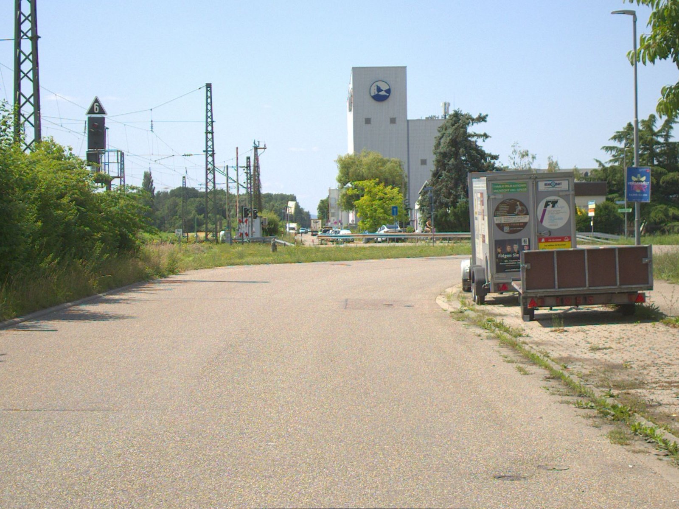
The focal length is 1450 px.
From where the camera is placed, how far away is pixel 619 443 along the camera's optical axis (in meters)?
10.1

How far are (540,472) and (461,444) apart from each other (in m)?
1.11

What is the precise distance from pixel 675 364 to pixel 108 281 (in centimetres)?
1739

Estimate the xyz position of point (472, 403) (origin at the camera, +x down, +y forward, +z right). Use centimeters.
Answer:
(126, 1235, 113)

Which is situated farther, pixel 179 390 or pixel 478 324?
pixel 478 324

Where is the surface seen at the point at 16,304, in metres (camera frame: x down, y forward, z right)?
(0.76, 22.19, -4.92)

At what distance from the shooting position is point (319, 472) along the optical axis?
8.81 m

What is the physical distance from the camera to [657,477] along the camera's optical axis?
8.72 m

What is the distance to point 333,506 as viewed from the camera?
7771 mm

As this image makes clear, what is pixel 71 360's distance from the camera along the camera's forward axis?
15.8 metres

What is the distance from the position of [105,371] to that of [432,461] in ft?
20.1

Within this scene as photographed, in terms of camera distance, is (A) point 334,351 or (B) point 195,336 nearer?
(A) point 334,351

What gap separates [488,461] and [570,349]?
8305 mm

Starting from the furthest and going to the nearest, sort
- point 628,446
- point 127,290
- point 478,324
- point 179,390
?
point 127,290
point 478,324
point 179,390
point 628,446

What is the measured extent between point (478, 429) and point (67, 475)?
133 inches

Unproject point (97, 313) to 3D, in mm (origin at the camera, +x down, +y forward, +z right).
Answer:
(981, 24225, -4019)

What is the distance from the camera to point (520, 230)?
86.9 ft

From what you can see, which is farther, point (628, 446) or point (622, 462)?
point (628, 446)

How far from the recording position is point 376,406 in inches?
477

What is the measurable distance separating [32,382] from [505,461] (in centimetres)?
573

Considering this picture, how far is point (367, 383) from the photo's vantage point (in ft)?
45.3

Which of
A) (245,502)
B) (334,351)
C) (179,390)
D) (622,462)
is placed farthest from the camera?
(334,351)

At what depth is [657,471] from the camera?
9014mm
